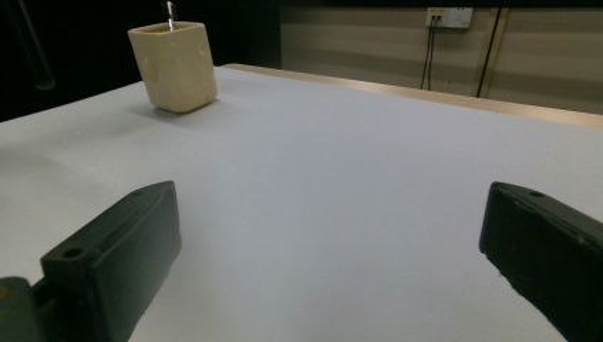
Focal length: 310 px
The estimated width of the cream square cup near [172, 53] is 9.7 cm.
